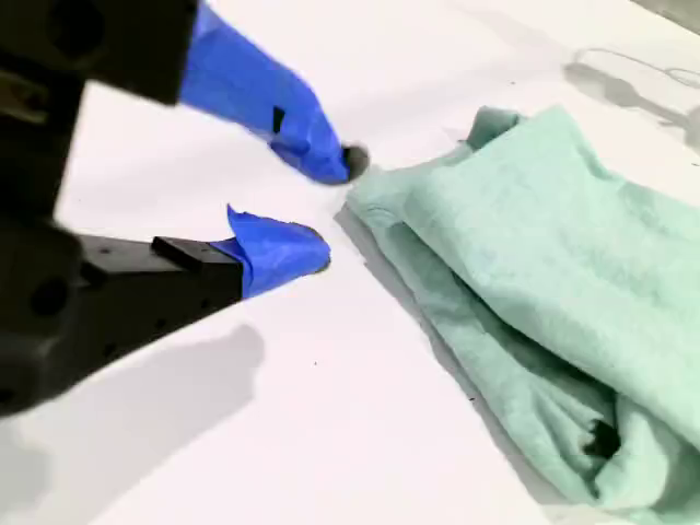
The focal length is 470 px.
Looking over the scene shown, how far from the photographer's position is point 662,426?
0.137m

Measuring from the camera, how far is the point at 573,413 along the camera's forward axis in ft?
0.468

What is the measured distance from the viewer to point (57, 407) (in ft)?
0.412

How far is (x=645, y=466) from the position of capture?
5.10 inches

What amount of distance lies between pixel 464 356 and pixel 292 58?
0.217 m

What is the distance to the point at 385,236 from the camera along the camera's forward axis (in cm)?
18.4

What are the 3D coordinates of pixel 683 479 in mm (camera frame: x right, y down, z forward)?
(86, 69, 135)

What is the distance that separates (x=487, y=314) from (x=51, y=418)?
130 millimetres

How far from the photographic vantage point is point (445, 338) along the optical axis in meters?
0.159

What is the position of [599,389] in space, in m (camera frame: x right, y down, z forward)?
(0.071, 0.047, 0.150)

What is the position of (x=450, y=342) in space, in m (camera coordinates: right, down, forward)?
(0.025, 0.033, 0.158)

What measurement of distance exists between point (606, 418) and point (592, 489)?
23mm

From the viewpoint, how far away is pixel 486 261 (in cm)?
16.1

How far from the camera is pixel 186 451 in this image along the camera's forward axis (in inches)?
4.89

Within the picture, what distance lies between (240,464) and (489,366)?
0.259ft

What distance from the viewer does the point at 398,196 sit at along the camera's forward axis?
0.197m

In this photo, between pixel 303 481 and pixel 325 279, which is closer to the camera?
pixel 303 481

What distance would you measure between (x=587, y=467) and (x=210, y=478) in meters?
0.100
